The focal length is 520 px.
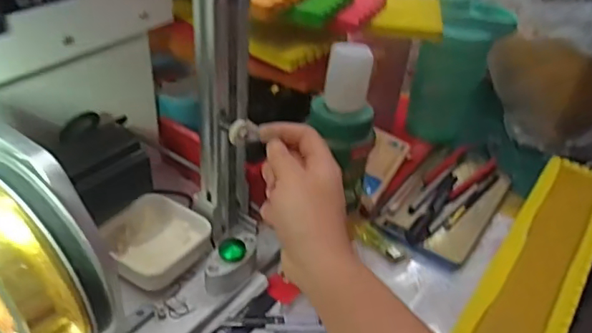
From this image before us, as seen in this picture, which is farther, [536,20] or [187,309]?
[536,20]

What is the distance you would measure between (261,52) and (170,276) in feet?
0.675

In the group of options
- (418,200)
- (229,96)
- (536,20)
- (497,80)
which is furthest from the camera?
(497,80)

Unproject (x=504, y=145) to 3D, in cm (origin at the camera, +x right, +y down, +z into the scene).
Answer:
(26.9, -2.7, 67.3)

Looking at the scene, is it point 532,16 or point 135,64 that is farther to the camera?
point 532,16

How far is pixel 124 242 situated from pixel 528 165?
0.486 meters

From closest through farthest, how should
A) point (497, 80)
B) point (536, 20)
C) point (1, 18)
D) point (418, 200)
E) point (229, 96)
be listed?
point (1, 18) → point (229, 96) → point (418, 200) → point (536, 20) → point (497, 80)

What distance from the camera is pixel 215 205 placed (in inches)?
18.24

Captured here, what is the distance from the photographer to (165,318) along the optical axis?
16.19 inches

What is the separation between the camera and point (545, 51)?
25.05 inches

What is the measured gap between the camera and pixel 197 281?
0.443 meters

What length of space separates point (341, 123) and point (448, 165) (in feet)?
0.843

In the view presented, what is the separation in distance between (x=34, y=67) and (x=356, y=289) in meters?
0.266

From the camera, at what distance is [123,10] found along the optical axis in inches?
15.84

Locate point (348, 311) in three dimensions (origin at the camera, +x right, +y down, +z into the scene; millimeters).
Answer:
(36, 98, 348)

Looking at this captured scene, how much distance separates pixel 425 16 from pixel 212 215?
27.3 cm

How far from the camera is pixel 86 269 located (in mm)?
258

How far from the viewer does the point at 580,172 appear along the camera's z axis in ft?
1.997

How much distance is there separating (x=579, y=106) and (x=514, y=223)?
0.207 metres

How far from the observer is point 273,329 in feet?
1.413

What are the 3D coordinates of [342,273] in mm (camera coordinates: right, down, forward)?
(32, 75, 357)

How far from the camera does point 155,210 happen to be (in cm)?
48.5

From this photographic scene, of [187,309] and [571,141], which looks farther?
[571,141]
